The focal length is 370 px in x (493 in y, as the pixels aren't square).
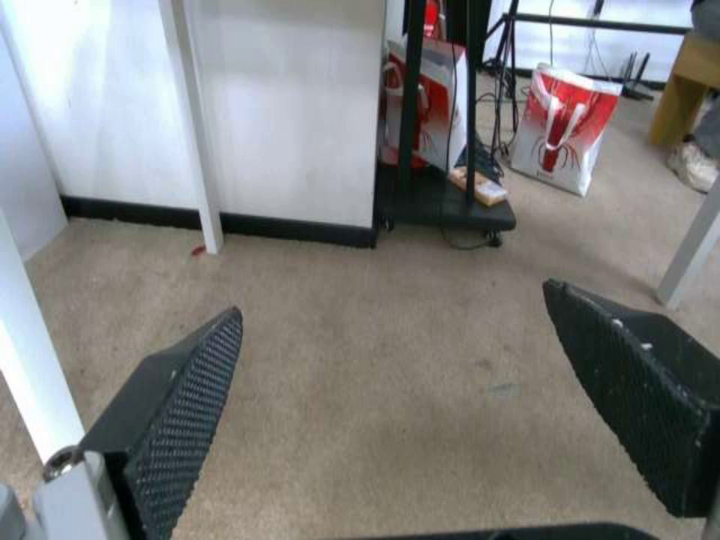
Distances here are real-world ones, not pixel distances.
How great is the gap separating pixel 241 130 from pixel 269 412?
1.779 feet

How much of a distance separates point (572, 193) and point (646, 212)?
25.0 centimetres

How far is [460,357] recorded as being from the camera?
77.8 centimetres

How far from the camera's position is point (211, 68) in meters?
0.847

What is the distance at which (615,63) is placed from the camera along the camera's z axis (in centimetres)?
256.4

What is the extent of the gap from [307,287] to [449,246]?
433mm

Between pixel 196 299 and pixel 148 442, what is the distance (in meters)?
0.846

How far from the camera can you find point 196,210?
3.335 ft

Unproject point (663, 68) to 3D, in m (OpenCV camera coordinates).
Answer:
(2.128, -1.104, 2.555)

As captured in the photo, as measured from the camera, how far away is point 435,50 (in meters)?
1.038

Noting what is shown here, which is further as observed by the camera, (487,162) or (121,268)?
(487,162)

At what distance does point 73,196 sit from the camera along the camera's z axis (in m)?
1.015

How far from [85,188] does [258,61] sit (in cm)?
59.4

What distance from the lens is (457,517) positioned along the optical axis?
21.70 inches

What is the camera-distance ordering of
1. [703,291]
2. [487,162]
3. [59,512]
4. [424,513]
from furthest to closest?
1. [487,162]
2. [703,291]
3. [424,513]
4. [59,512]

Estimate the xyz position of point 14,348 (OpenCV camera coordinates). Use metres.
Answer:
(-0.427, 0.066, 0.440)

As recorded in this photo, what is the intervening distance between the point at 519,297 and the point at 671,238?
695 mm

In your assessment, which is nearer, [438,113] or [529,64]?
[438,113]

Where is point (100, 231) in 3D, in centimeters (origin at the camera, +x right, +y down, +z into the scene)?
(-72.9, -9.4, 100.2)

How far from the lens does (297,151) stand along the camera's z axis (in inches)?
36.36

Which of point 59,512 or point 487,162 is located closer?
point 59,512

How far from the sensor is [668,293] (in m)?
0.933

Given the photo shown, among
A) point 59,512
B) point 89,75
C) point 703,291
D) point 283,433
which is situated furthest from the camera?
point 703,291
